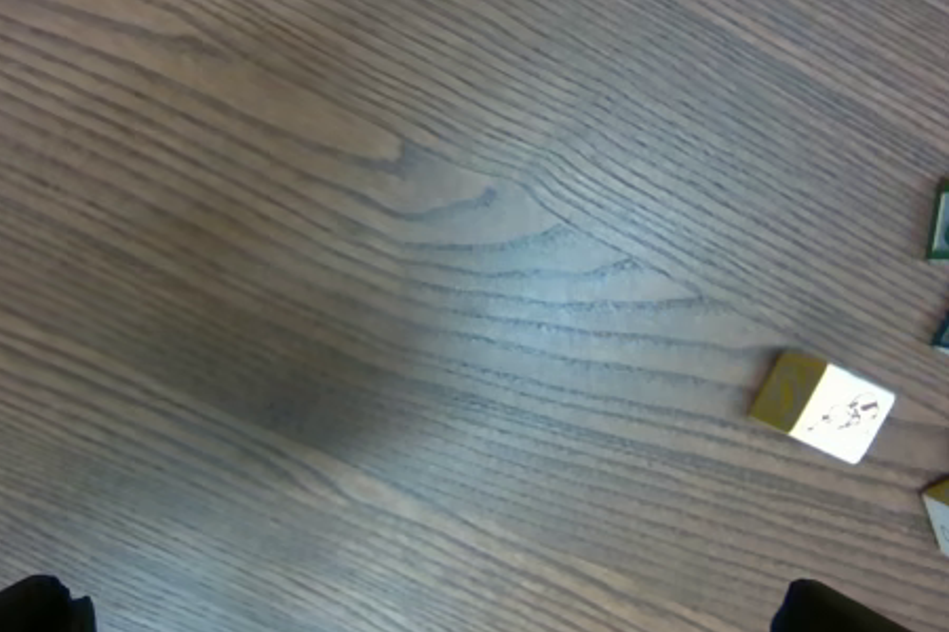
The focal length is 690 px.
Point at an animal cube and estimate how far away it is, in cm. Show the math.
Location: (819, 403)
Opposite edges: (805, 440), (839, 370)
Size in pixels = sqrt((839 - 805)^2 + (440 - 370)^2) = 78 px
True size: about 2.8 cm
Depth = focal length * true size / size in pixels = 690 * 2.8 / 78 = 24.8 cm
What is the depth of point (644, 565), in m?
0.292
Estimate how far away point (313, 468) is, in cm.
27.6
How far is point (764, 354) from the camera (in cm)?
27.8
